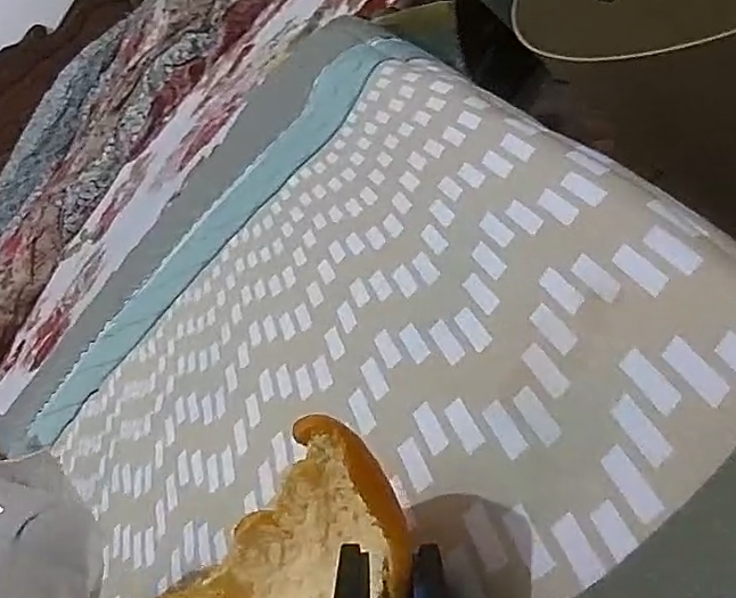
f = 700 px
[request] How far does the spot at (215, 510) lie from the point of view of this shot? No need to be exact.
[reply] 0.19 meters
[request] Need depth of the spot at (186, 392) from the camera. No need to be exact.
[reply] 0.26 meters
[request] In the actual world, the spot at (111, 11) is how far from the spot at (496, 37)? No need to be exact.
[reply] 2.05 meters
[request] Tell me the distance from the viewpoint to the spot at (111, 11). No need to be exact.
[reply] 2.25 meters
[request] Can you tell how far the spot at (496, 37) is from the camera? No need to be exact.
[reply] 0.66 meters
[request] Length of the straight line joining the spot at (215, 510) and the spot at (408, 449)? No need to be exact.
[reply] 0.07 meters
